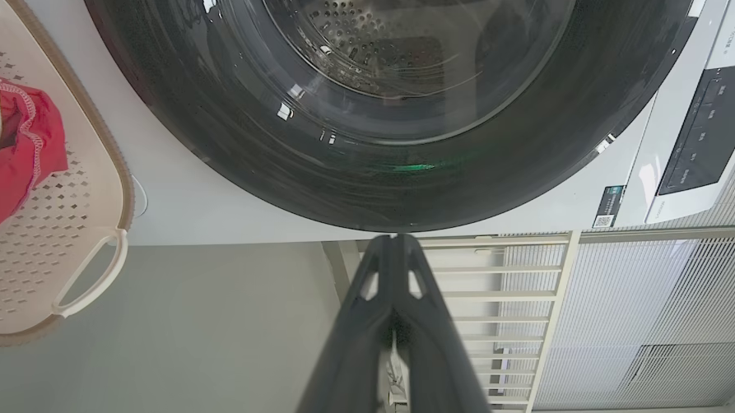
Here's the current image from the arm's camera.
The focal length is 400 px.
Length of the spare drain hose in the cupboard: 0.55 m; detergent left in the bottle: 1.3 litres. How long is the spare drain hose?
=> The spare drain hose is 0.55 m long.
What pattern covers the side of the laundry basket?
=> Rows of small holes
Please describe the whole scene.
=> A white front-loading washing machine with a round, dark-rimmed glass door fills much of the view, which appears turned on its side. A pale plastic basket with something red in it is at the left, and a dark gripper reaches in from the bottom. Behind are a plain wall, a white barred railing or rack and ribbed, light-coloured panels.
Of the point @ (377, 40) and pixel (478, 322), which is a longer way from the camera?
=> pixel (478, 322)
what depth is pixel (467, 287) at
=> about 1807 mm
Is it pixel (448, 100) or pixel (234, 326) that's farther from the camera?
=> pixel (234, 326)
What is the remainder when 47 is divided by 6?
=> The remainder is 5.
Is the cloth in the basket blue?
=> No, it's red.
